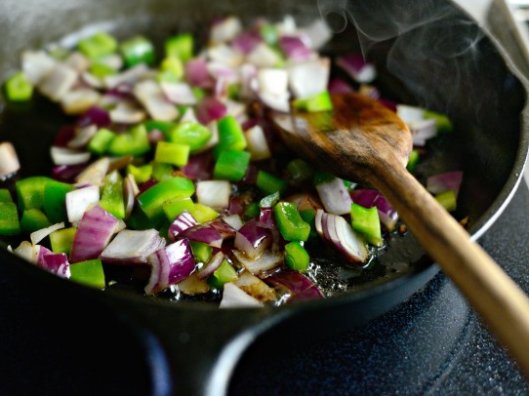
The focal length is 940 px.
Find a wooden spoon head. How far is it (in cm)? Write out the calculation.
Location: (348, 137)
Endpoints: (275, 126), (412, 144)
Span in the image = √((412 − 275)² + (144 − 126)²) = 138 px
Physical span ≈ 5.8 cm
Distance from the camera = focal length × physical span / span in the image = 940 × 5.8 / 138 = 39.5 cm
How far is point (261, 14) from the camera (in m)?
0.51
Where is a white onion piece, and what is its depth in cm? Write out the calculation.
Location: (132, 247)
Endpoints: (101, 257), (163, 238)
Span in the image = √((163 − 101)² + (257 − 238)²) = 65 px
Physical span ≈ 2.5 cm
Distance from the camera = focal length × physical span / span in the image = 940 × 2.5 / 65 = 36.2 cm
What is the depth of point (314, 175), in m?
0.40
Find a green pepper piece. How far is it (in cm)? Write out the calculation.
Location: (164, 195)
Endpoints: (141, 208), (190, 180)
Span in the image = √((190 − 141)² + (208 − 180)²) = 56 px
Physical span ≈ 2.3 cm
Distance from the camera = focal length × physical span / span in the image = 940 × 2.3 / 56 = 38.6 cm
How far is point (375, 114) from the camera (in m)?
0.41
